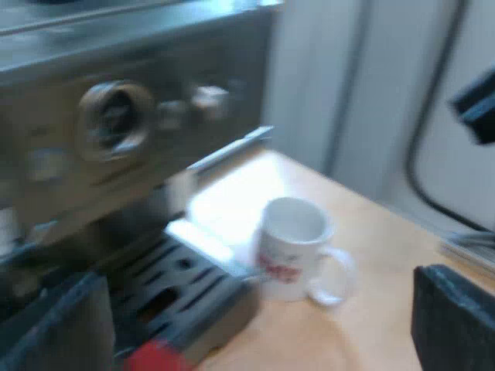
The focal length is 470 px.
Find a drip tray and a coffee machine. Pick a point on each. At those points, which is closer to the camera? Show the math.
Drip tray: pixel (174, 294), depth ≈ 45.2 cm
Coffee machine: pixel (116, 100), depth ≈ 23.9 cm
Comparison: 23.9 < 45.2
Answer: coffee machine
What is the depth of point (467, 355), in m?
0.09
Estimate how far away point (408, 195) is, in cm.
159.2
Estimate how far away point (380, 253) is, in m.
0.62
